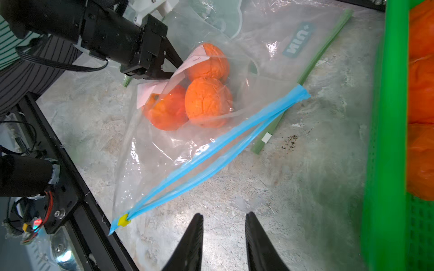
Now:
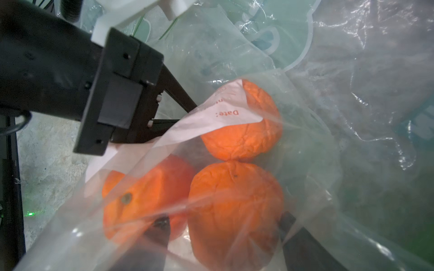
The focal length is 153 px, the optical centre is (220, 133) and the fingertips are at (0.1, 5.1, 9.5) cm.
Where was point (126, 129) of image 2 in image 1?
[153, 65]
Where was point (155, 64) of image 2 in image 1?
[165, 30]
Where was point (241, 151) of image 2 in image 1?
[210, 75]
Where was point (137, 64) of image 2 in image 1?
[158, 28]
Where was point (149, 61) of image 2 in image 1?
[163, 27]
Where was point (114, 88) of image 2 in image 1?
[151, 37]
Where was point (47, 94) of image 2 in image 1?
[122, 44]
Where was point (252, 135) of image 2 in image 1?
[214, 65]
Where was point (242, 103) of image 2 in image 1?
[203, 54]
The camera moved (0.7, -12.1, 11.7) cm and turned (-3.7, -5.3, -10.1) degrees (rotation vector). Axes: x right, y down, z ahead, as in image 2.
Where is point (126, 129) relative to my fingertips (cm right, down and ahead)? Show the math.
Match in image 1: (153, 65)
Lens distortion: small
With the camera's turn undone = (153, 65) rotated by (3.7, 5.3, 10.1) degrees = (181, 46)
Parallax in y = 46 - 129 = -83 px
Pixels from centre = 46 - 133 = -87 px
Depth = (focal length * move down - pixels from centre * move ahead) / parallax = (153 * (-12.1) - (-87) * 11.7) / (-83) = (-1851.3 - (-1017.9)) / (-83) = -833.4 / (-83) = 10.0 cm
Right of the camera = (x - centre x) * depth / focal length = (126 - 220) * 10.0 / 153 = -6.1 cm
Down from the camera = (y - centre y) * depth / focal length = (129 - 133) * 10.0 / 153 = -0.3 cm
Offset = (right, down, depth) - fingertips = (-6.1, -0.3, 10.0) - (0.1, 5.1, 9.5) = (-6.2, -5.4, 0.5) cm
If I closed now, would that point be between the fingertips? no
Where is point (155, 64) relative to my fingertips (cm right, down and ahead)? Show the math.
Match in image 1: (165, 30)
Lens distortion: small, but non-square pixels can throw off triangulation
Depth ≈ 9.2 cm
Right of the camera ≈ -3.9 cm
Down from the camera ≈ -3.9 cm
Offset = (right, down, depth) - fingertips = (-3.9, -3.9, 9.2) - (0.1, 5.1, 9.5) = (-4.0, -9.0, -0.3) cm
If I closed now, would that point be between the fingertips? no
